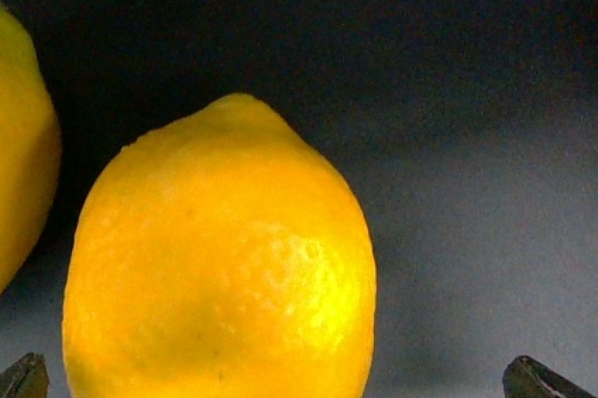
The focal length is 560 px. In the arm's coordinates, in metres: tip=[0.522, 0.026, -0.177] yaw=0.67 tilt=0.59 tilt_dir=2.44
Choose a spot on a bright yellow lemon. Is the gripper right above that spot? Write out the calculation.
Bright yellow lemon: at (219, 315)
Spot straight below the gripper: (270, 377)
Error right in the picture ≈ -0.008 m
Error up in the picture ≈ 0.011 m
Picture right, in the arm's axes = (cos(yaw), sin(yaw)) = (cos(0.67), sin(0.67)) = (0.784, 0.621)
Picture up, in the arm's axes = (-sin(yaw), cos(yaw)) = (-0.621, 0.784)
Move = error right × picture right + error up × picture up = -0.008 × (0.784, 0.621) + 0.011 × (-0.621, 0.784) = (-0.013, 0.004) m
Goal = tip + move = (0.522, 0.026) + (-0.013, 0.004) = (0.509, 0.030) m
Length of the move = √((-0.013)² + 0.004²) = 0.014 m
Lined up (within 0.02 m)? 0.014 < 0.02, so yes
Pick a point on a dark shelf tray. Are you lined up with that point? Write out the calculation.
Dark shelf tray: at (509, 188)
Spot straight below the gripper: (270, 377)
Error right in the picture ≈ 0.058 m
Error up in the picture ≈ 0.041 m
Picture right, in the arm's axes = (cos(yaw), sin(yaw)) = (cos(0.67), sin(0.67)) = (0.784, 0.621)
Picture up, in the arm's axes = (-sin(yaw), cos(yaw)) = (-0.621, 0.784)
Move = error right × picture right + error up × picture up = 0.058 × (0.784, 0.621) + 0.041 × (-0.621, 0.784) = (0.020, 0.068) m
Goal = tip + move = (0.522, 0.026) + (0.020, 0.068) = (0.542, 0.094) m
Length of the move = √(0.020² + 0.068²) = 0.071 m
Lined up (within 0.02 m)? 0.071 ≥ 0.02, so no
